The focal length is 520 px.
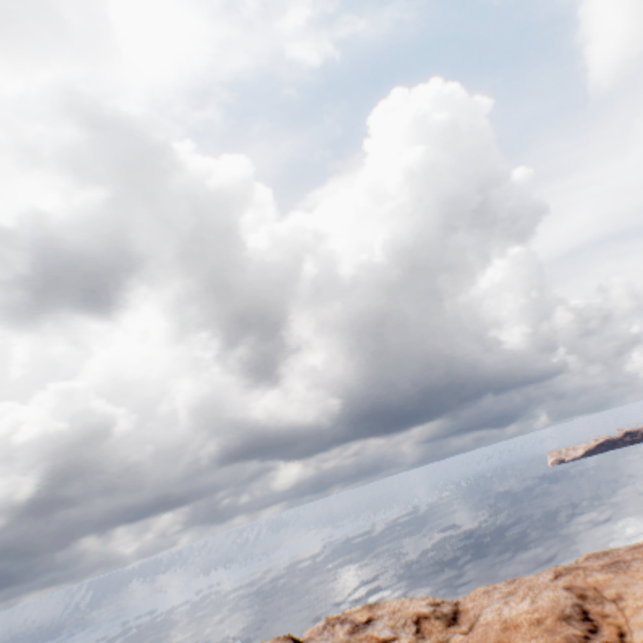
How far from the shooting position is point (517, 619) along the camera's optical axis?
104 feet

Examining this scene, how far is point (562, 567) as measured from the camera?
4099 cm

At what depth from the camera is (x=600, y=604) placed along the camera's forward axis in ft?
113

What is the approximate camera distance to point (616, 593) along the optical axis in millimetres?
35510

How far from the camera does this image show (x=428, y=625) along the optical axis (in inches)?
1502

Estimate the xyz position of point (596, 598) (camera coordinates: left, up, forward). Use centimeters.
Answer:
(-2043, -2061, 3531)

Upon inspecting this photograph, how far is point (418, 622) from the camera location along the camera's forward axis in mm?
38490

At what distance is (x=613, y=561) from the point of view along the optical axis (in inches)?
1668

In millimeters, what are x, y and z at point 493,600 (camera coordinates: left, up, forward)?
(-14385, -23210, 40443)

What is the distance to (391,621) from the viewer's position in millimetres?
39517

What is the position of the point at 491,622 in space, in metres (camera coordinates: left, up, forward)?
(-11.36, -19.98, 32.19)

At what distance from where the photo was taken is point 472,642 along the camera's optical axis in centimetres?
3124
